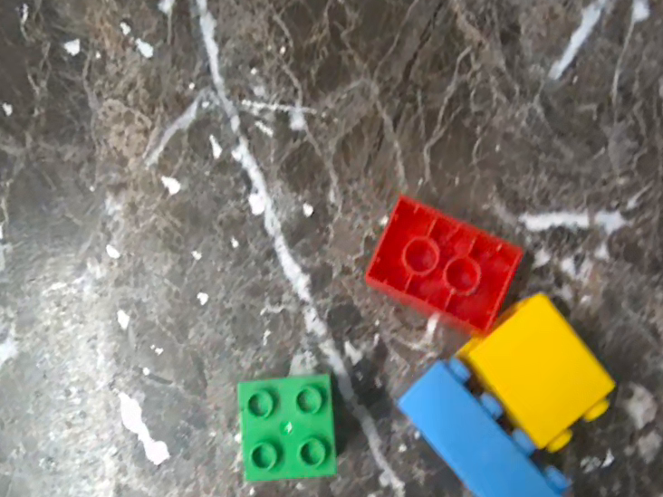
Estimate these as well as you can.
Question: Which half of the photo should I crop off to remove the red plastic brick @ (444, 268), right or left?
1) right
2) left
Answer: 1) right

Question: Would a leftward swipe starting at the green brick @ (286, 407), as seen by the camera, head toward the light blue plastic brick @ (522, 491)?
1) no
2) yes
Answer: 1) no

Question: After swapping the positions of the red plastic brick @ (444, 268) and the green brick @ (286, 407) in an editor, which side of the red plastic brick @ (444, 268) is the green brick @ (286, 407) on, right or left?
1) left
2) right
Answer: 2) right

